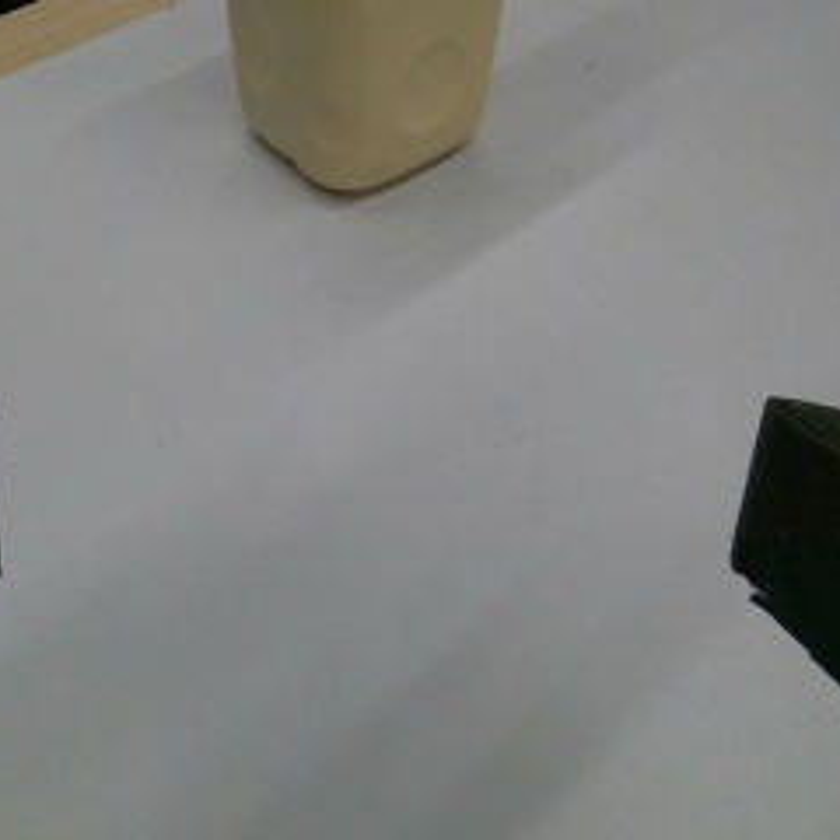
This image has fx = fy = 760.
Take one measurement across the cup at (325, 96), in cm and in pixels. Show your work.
Physical size ~ 9.7 cm
Edges: (239, 96), (484, 96)
Size in pixels = 484 - 239 = 245 px
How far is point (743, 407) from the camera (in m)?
0.239
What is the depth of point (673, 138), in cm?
31.8
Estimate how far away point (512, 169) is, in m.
0.310
